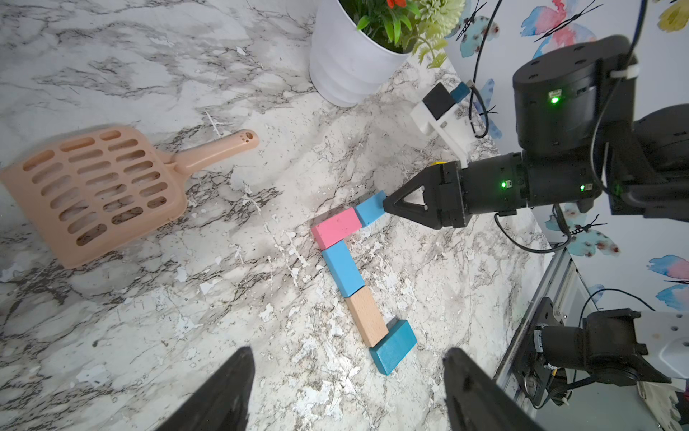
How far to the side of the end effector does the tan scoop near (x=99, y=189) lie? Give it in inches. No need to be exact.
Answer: 8 in left
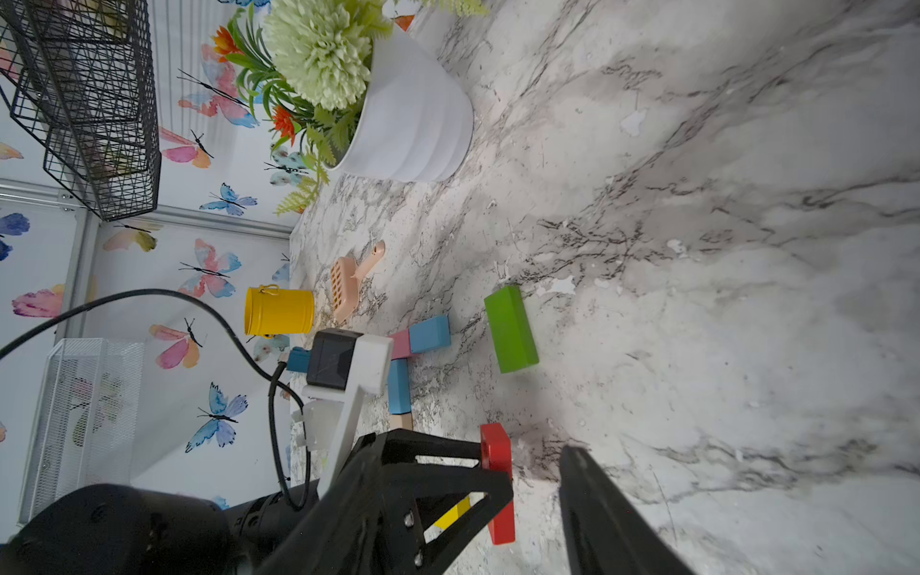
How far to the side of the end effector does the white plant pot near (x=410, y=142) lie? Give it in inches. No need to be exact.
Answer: 2 in left
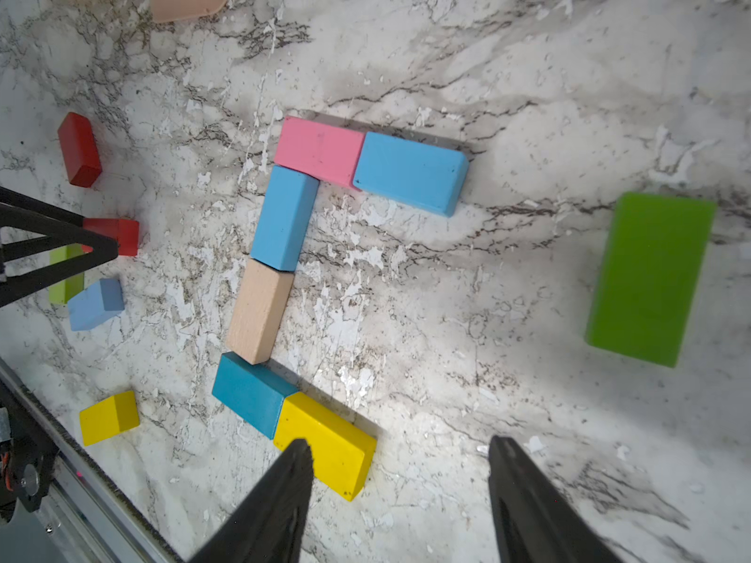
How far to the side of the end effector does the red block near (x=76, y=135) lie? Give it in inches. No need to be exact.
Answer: 12 in left
